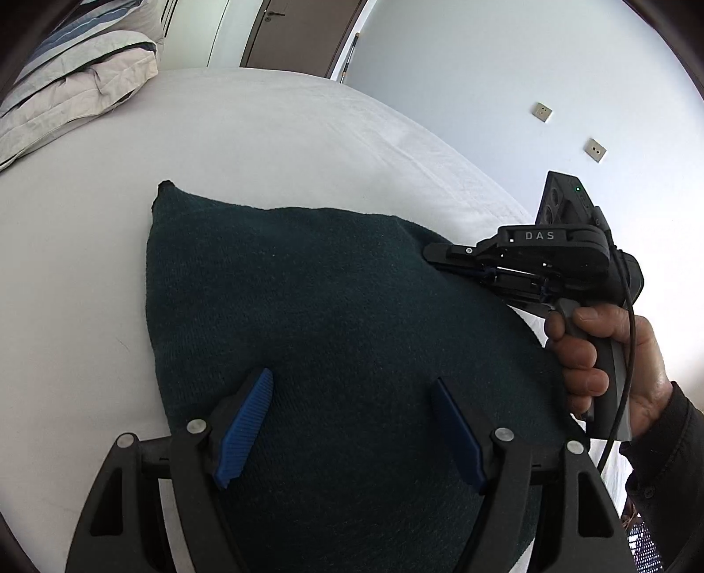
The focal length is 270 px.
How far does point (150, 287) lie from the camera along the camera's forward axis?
0.120 meters

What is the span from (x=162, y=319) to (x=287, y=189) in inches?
6.63

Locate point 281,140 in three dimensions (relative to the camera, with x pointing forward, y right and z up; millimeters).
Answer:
(314, -93, 194)

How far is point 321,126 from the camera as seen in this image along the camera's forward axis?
405mm

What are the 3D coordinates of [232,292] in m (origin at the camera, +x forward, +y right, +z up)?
(0.130, -0.062, -0.002)

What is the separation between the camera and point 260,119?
0.353 meters

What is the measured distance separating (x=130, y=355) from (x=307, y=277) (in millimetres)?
108

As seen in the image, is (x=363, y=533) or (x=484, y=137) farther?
(x=484, y=137)

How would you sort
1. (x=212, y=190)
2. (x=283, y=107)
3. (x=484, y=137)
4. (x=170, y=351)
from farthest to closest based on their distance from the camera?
1. (x=484, y=137)
2. (x=283, y=107)
3. (x=212, y=190)
4. (x=170, y=351)

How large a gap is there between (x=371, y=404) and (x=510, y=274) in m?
0.162

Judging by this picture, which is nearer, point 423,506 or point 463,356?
point 423,506

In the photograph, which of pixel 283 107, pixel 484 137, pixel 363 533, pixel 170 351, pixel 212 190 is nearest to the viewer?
pixel 363 533

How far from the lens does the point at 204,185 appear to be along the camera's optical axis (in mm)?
203

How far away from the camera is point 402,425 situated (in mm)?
107

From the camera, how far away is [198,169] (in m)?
0.217

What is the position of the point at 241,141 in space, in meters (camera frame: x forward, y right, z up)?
(0.281, -0.136, 0.182)

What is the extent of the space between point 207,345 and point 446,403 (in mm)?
107

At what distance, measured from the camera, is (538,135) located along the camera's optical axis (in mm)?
995

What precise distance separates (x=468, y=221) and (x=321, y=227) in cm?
25.5

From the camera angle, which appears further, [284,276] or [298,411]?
[284,276]

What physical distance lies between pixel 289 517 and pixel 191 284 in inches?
4.72

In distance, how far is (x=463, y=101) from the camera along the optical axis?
1.307 m

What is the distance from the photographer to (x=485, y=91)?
1.158 m
